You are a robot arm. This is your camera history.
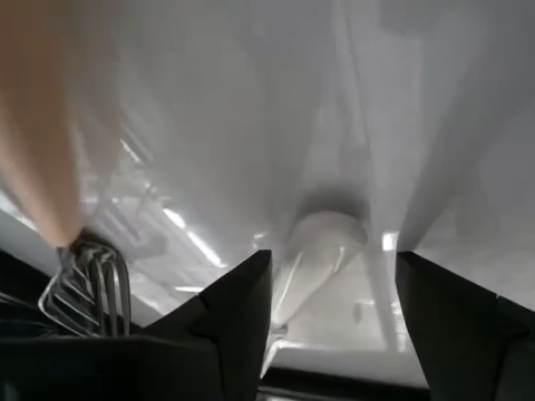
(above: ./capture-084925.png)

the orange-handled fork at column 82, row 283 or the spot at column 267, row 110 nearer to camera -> Looks like the spot at column 267, row 110.
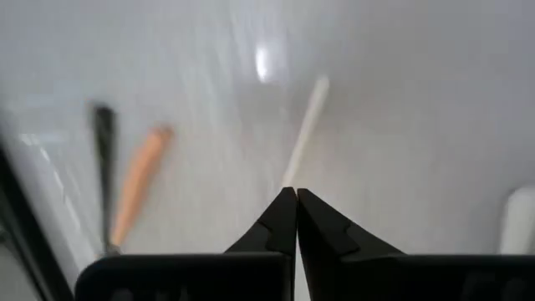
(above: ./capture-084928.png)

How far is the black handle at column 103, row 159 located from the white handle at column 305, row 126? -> Around 167 millimetres, point to point.
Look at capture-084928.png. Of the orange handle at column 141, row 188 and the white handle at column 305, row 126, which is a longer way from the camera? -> The more distant is the orange handle.
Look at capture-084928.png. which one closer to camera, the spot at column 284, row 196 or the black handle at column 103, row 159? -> The spot at column 284, row 196 is nearer.
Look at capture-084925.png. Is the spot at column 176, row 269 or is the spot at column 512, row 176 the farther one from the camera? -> The spot at column 176, row 269, by depth.
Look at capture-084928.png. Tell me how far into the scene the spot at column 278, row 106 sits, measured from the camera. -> Its depth is about 186 millimetres.
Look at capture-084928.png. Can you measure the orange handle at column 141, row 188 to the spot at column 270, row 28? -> They're about 159 millimetres apart.
